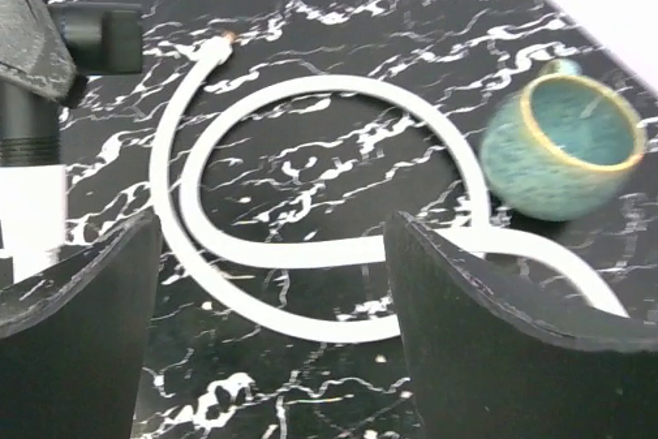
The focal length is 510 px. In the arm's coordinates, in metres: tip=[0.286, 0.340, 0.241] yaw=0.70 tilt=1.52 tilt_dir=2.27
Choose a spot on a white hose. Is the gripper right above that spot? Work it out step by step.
White hose: pixel (481, 239)
Where the gripper would land: (242, 393)
Offset right in the image ~ 0.128 m
Offset up in the image ~ 0.059 m
Image right, in the arm's axes = (cos(yaw), sin(yaw)) = (cos(0.70), sin(0.70)) = (0.765, 0.644)
Image up, in the arm's axes = (-sin(yaw), cos(yaw)) = (-0.644, 0.765)
Move = offset right * image right + offset up * image up = 0.128 * (0.765, 0.644) + 0.059 * (-0.644, 0.765) = (0.060, 0.128) m
New position = tip + move = (0.286, 0.340) + (0.060, 0.128) = (0.346, 0.468) m
Distance to move = sqrt(0.060**2 + 0.128**2) = 0.141 m
Lined up (within 0.02 m)? 0.141 >= 0.02, so no
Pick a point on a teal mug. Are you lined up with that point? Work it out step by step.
Teal mug: pixel (585, 132)
Where the gripper would land: (242, 393)
Offset right in the image ~ 0.278 m
Offset up in the image ~ 0.195 m
Image right, in the arm's axes = (cos(yaw), sin(yaw)) = (cos(0.70), sin(0.70)) = (0.765, 0.644)
Image up, in the arm's axes = (-sin(yaw), cos(yaw)) = (-0.644, 0.765)
Move = offset right * image right + offset up * image up = 0.278 * (0.765, 0.644) + 0.195 * (-0.644, 0.765) = (0.087, 0.328) m
New position = tip + move = (0.286, 0.340) + (0.087, 0.328) = (0.373, 0.668) m
Distance to move = sqrt(0.087**2 + 0.328**2) = 0.339 m
Lined up (within 0.02 m)? 0.339 >= 0.02, so no
